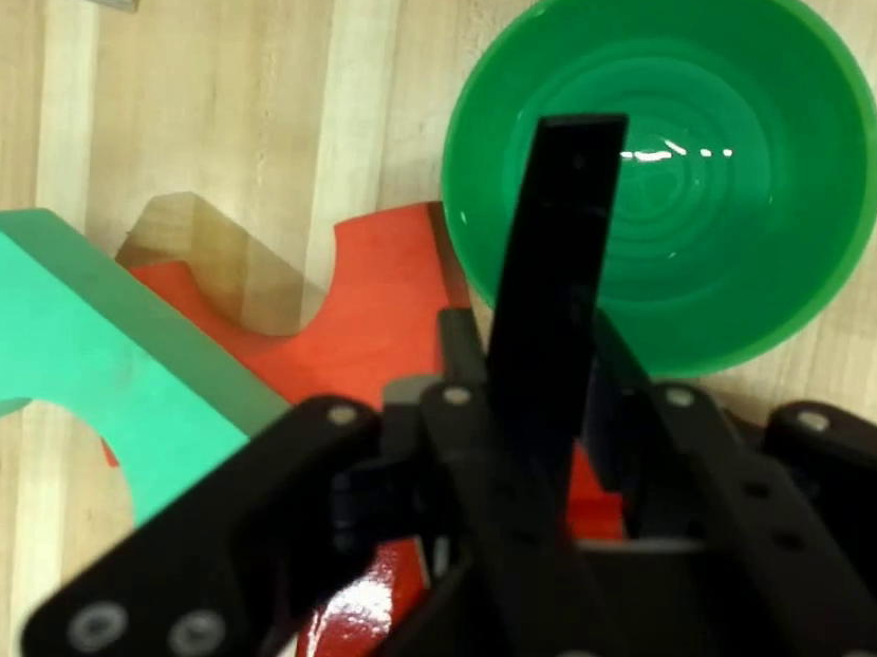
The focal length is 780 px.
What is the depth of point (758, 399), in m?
0.274
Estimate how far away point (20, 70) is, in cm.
34.7
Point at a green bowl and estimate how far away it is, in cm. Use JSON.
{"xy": [674, 42], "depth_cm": 24.6}
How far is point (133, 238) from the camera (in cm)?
34.0
